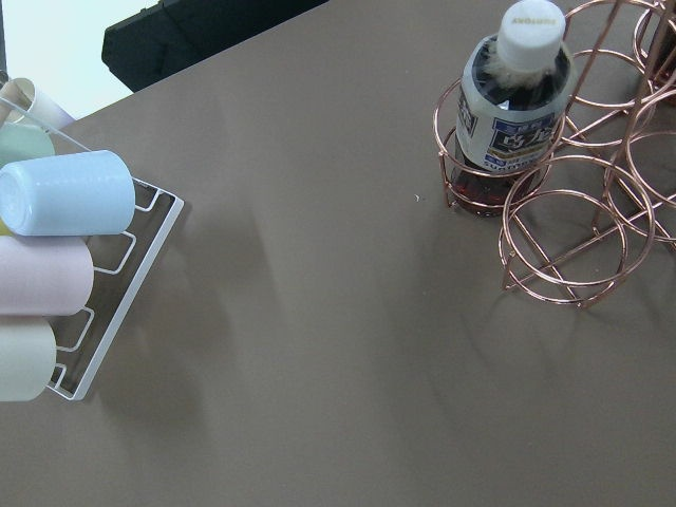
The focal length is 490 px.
**Question:** How far does the point at (276,324) lie from the point of view of this shot? Measure in centimeters.
**Answer:** 45.8 centimetres from the camera.

**Question:** From this vantage point, how far off is the point at (164,150)? Measure in centimeters.
**Answer:** It's 54.7 centimetres away.

**Question:** Camera distance of the point at (325,374)? Measure in centimeters.
**Answer:** Depth: 43.4 centimetres.

**Question:** Camera-to-point at (635,242) range? Measure in centimeters.
**Answer:** I'd say 39.9 centimetres.

**Question:** Depth to the point at (236,387), please. Measure in centimeters.
**Answer:** 45.2 centimetres, roughly.

